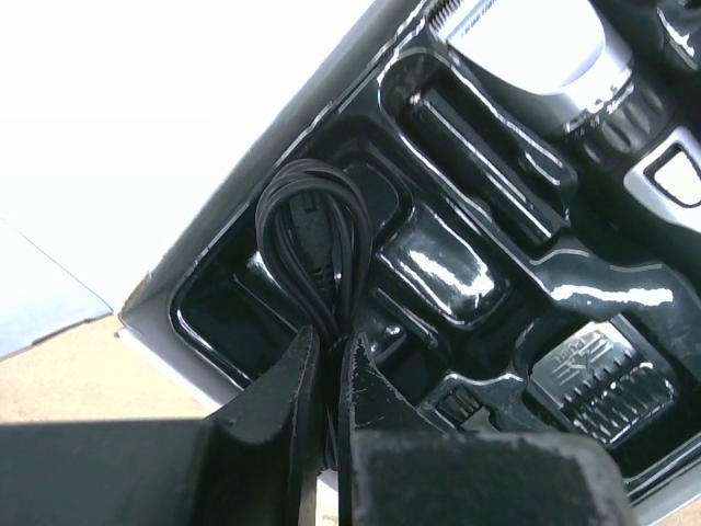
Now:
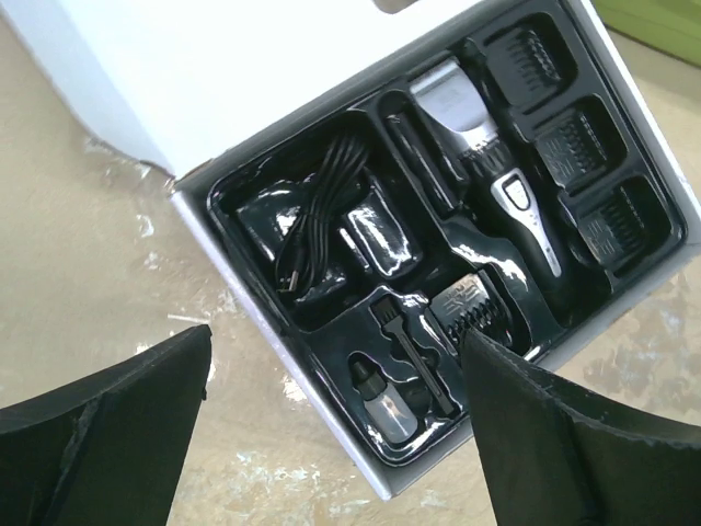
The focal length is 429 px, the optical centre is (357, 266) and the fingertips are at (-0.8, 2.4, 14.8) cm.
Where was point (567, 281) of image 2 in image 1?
out of view
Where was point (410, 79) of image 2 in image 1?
[434, 14]
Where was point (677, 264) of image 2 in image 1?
out of view
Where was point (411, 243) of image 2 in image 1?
[491, 270]
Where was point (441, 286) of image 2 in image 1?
[547, 346]
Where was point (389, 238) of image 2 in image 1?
[455, 268]
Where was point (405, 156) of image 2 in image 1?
[449, 167]
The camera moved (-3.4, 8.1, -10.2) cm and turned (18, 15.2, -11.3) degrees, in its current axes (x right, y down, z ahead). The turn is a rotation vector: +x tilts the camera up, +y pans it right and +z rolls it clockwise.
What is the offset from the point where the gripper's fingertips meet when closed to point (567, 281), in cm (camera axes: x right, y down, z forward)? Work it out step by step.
Same point in image 1: out of view, so can't triangulate
Estimated depth: about 27.8 cm
Right of the camera: about 13.8 cm
Down from the camera: about 0.9 cm
From the fingertips = (right, down, depth) - fingertips = (13.8, 0.9, 27.8) - (-0.8, 2.4, 14.8) = (14.6, -1.5, 13.0) cm
Between the fingers? no
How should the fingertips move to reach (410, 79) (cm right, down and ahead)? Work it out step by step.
Same point in image 1: (434, 14)
Lens distortion: small
Corrected for the turn = (434, 14) rotated by (-18, -15.2, 11.3) degrees = (346, 181)
Parallax in y = 181 - 79 = 102 px
Pixels from centre = 181 - 266 = -85 px
Depth = (focal length * move down - pixels from centre * move ahead) / parallax = (429 * 8.1 - (-85) * (-10.2)) / 102 = (3474.9 - 867) / 102 = 2607.9 / 102 = 25.6 cm
Right of the camera = (x - centre x) * depth / focal length = (410 - 357) * 25.6 / 429 = 3.2 cm
Down from the camera = (y - centre y) * depth / focal length = (79 - 266) * 25.6 / 429 = -11.2 cm
From the fingertips = (right, down, depth) - fingertips = (3.2, -11.2, 25.6) - (-0.8, 2.4, 14.8) = (4.0, -13.6, 10.8) cm
Between the fingers? no
